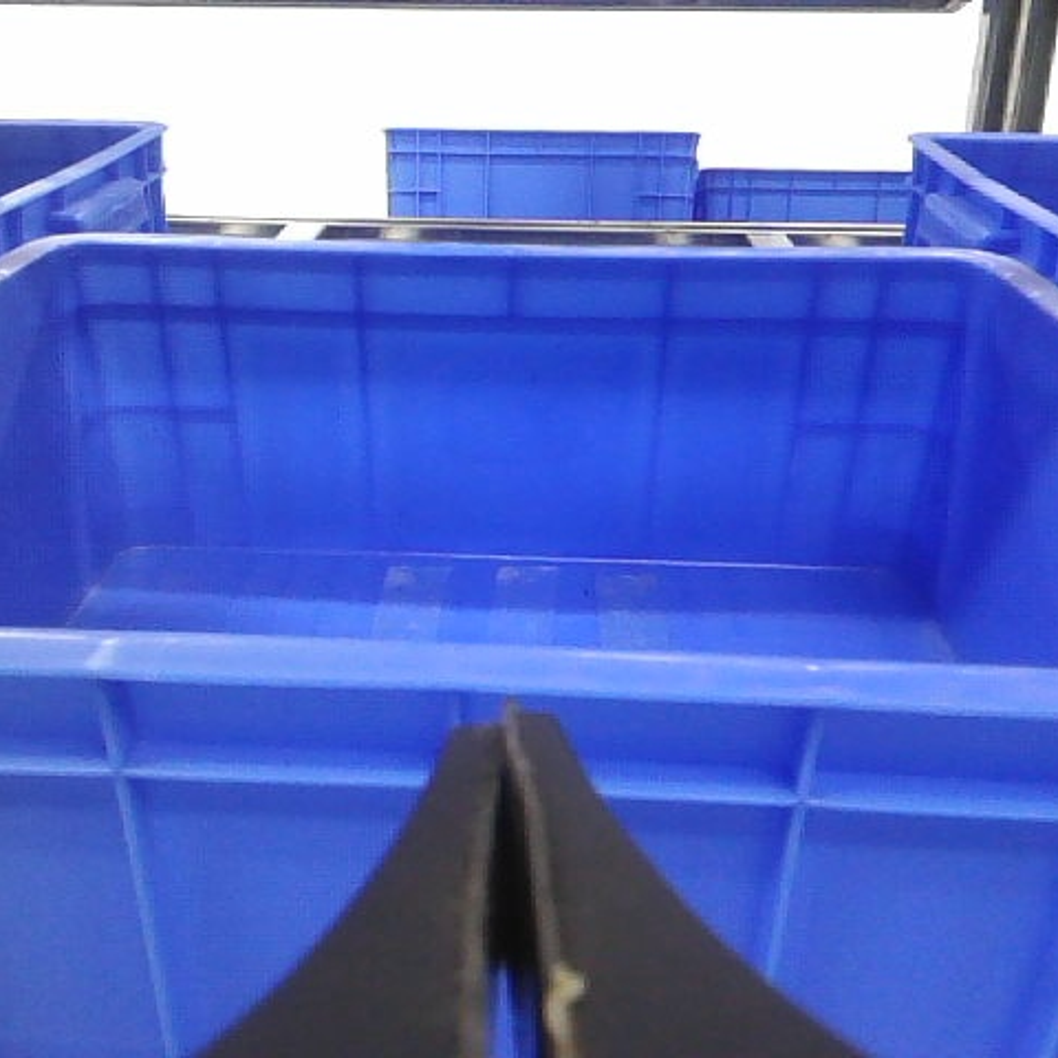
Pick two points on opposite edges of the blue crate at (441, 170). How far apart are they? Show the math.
Physical span ≈ 42.4 cm
Edges: (388, 172), (694, 177)
Apparent span = √((694 - 388)² + (177 - 172)²) = 306 px
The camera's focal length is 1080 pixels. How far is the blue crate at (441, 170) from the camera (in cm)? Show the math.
Distance = focal length × physical span / apparent span = 1080 × 42.4 / 306 = 149.6 cm
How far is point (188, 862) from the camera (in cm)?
23.6
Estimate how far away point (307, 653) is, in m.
0.22
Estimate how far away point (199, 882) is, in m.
0.24
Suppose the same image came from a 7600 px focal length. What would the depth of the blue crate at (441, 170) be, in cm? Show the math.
Distance = focal length × physical span / apparent span = 7600 × 42.4 / 306 = 1053.1 cm
